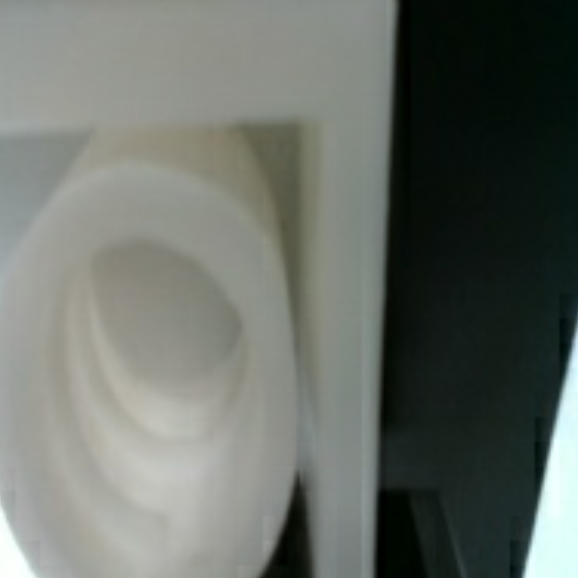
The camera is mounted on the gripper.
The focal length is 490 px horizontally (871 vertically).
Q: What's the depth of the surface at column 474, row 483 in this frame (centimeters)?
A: around 10.0cm
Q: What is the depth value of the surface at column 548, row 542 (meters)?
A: around 0.105m
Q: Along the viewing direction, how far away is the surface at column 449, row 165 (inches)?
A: around 3.3in
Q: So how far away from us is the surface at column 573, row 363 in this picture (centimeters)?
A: around 9.5cm
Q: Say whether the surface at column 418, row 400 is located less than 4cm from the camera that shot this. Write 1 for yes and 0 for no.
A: 0
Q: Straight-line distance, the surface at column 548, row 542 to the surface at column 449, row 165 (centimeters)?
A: around 5.5cm
